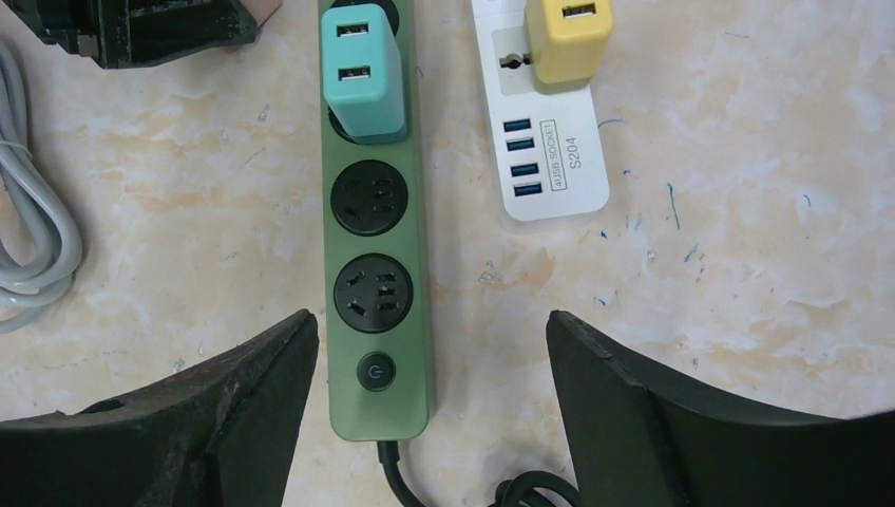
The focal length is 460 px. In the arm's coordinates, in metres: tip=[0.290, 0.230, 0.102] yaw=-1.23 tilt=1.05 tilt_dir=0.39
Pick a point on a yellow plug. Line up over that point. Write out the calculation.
Yellow plug: pixel (570, 23)
Going straight down, the gripper lands at: (452, 326)
Offset right in the image: about 0.049 m
Offset up in the image: about 0.110 m
Image right, in the arm's axes = (cos(yaw), sin(yaw)) = (cos(-1.23), sin(-1.23)) = (0.334, -0.942)
Image up, in the arm's axes = (-sin(yaw), cos(yaw)) = (0.942, 0.334)
Move = offset right * image right + offset up * image up = 0.049 * (0.334, -0.942) + 0.110 * (0.942, 0.334) = (0.120, -0.009) m
Goal = tip + move = (0.290, 0.230) + (0.120, -0.009) = (0.410, 0.221) m
Length of the move = sqrt(0.120^2 + (-0.009)^2) = 0.120 m
Lined up before the move (within 0.02 m)? 0.120 >= 0.02, so no
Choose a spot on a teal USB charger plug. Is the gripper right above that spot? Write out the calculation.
Teal USB charger plug: pixel (362, 79)
Going straight down, the gripper lands at: (452, 326)
Offset right in the image: about -0.029 m
Offset up in the image: about 0.089 m
Image right, in the arm's axes = (cos(yaw), sin(yaw)) = (cos(-1.23), sin(-1.23)) = (0.334, -0.942)
Image up, in the arm's axes = (-sin(yaw), cos(yaw)) = (0.942, 0.334)
Move = offset right * image right + offset up * image up = -0.029 * (0.334, -0.942) + 0.089 * (0.942, 0.334) = (0.074, 0.057) m
Goal = tip + move = (0.290, 0.230) + (0.074, 0.057) = (0.364, 0.287) m
Length of the move = sqrt(0.074^2 + 0.057^2) = 0.093 m
Lined up (within 0.02 m)? 0.093 >= 0.02, so no
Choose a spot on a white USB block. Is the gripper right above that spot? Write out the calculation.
White USB block: pixel (545, 136)
Going straight down, the gripper lands at: (452, 326)
Offset right in the image: about 0.044 m
Offset up in the image: about 0.086 m
Image right, in the arm's axes = (cos(yaw), sin(yaw)) = (cos(-1.23), sin(-1.23)) = (0.334, -0.942)
Image up, in the arm's axes = (-sin(yaw), cos(yaw)) = (0.942, 0.334)
Move = offset right * image right + offset up * image up = 0.044 * (0.334, -0.942) + 0.086 * (0.942, 0.334) = (0.096, -0.013) m
Goal = tip + move = (0.290, 0.230) + (0.096, -0.013) = (0.386, 0.217) m
Length of the move = sqrt(0.096^2 + (-0.013)^2) = 0.097 m
Lined up (within 0.02 m)? 0.097 >= 0.02, so no
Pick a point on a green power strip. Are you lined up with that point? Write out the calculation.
Green power strip: pixel (374, 210)
Going straight down, the gripper lands at: (452, 326)
Offset right in the image: about -0.035 m
Offset up in the image: about 0.052 m
Image right, in the arm's axes = (cos(yaw), sin(yaw)) = (cos(-1.23), sin(-1.23)) = (0.334, -0.942)
Image up, in the arm's axes = (-sin(yaw), cos(yaw)) = (0.942, 0.334)
Move = offset right * image right + offset up * image up = -0.035 * (0.334, -0.942) + 0.052 * (0.942, 0.334) = (0.037, 0.050) m
Goal = tip + move = (0.290, 0.230) + (0.037, 0.050) = (0.327, 0.280) m
Length of the move = sqrt(0.037^2 + 0.050^2) = 0.062 m
Lined up (within 0.02 m)? 0.062 >= 0.02, so no
